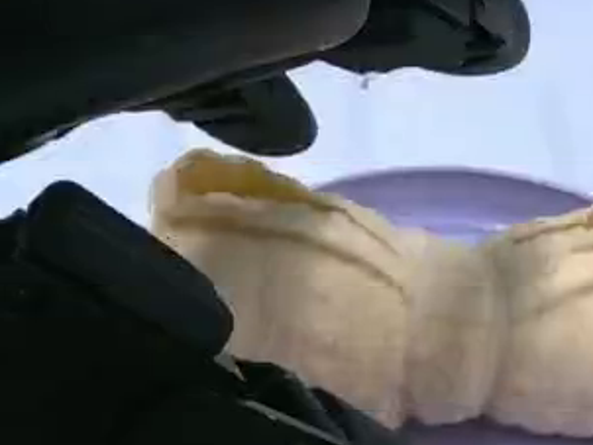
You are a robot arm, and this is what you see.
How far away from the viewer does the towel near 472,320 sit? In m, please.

0.204 meters

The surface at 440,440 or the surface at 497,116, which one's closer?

The surface at 440,440

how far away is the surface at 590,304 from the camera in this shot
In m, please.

0.198 meters

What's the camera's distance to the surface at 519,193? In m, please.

0.275 meters

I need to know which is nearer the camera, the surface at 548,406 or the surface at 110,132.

The surface at 548,406

